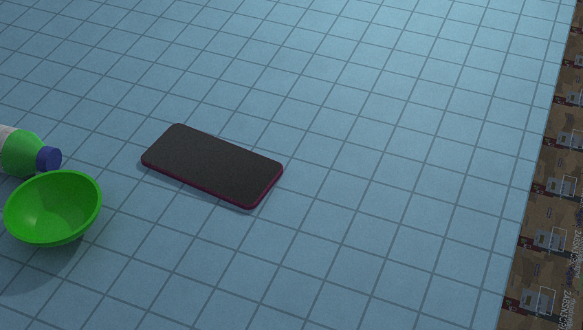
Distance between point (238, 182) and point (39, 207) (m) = 0.216
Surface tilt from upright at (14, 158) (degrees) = 30
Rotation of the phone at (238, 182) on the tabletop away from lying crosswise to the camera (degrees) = 30
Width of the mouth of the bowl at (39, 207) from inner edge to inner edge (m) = 0.092
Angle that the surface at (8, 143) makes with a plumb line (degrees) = 69
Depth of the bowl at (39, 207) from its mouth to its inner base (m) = 0.028
